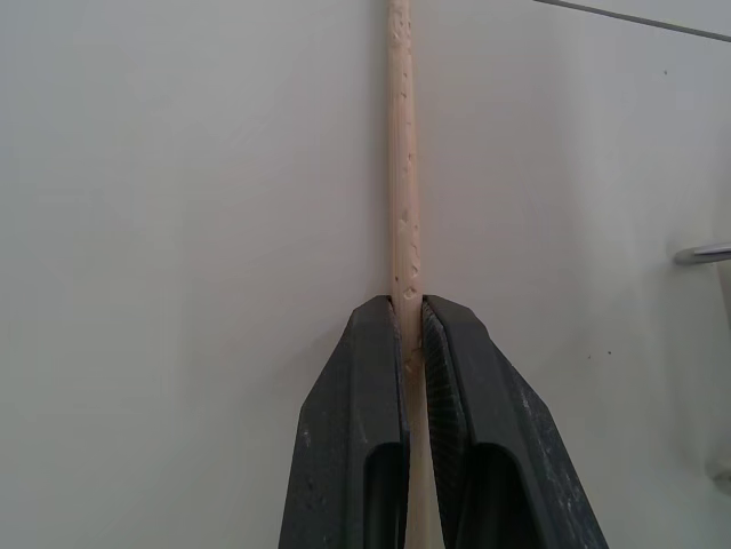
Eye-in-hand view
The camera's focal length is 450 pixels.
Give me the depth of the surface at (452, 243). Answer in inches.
It's about 4.1 inches away.

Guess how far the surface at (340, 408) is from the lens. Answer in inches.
Estimated at 2.5 inches.

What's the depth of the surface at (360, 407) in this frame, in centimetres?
6.3 centimetres from the camera.

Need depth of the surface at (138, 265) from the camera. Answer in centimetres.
Estimated at 9.9 centimetres.

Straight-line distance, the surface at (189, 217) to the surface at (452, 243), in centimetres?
Around 6.0 centimetres.

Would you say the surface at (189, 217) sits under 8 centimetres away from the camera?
No.

